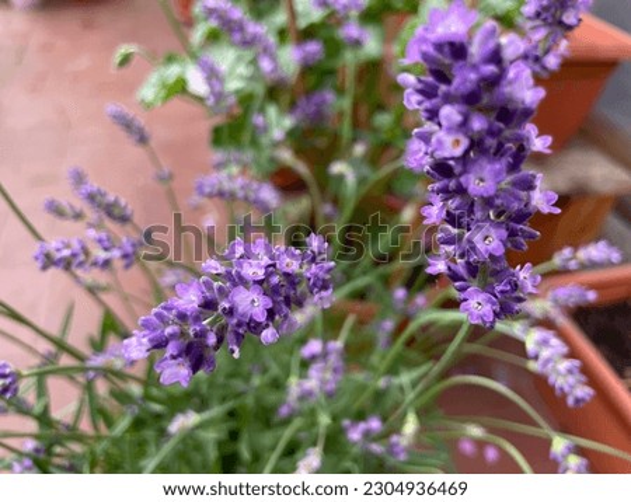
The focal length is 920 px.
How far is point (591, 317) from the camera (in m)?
0.46
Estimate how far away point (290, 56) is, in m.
0.46
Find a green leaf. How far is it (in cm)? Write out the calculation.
Position in the image: (163, 83)
Edges: (142, 104), (185, 60)
Span in the image = √((185 - 142)² + (104 - 60)²) = 62 px
Physical span ≈ 3.0 cm
Depth = focal length × physical span / span in the image = 920 × 3.0 / 62 = 44.5 cm
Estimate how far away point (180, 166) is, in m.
0.63
